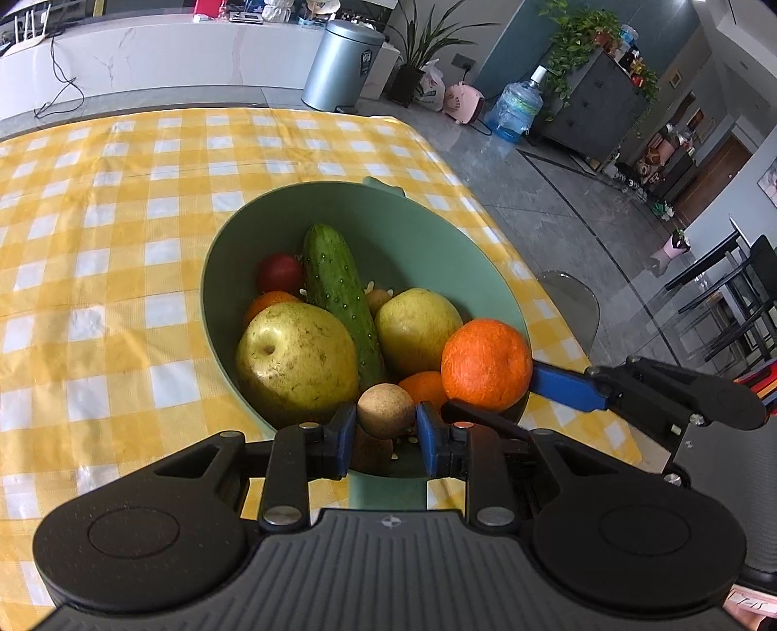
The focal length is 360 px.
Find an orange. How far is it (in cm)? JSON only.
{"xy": [486, 358], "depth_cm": 16.0}
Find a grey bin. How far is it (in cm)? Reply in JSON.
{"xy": [349, 49], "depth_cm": 112.3}
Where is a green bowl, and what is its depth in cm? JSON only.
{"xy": [403, 246], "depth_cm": 28.0}
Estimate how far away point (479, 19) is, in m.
1.56
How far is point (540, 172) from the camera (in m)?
2.02
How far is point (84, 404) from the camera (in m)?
0.16
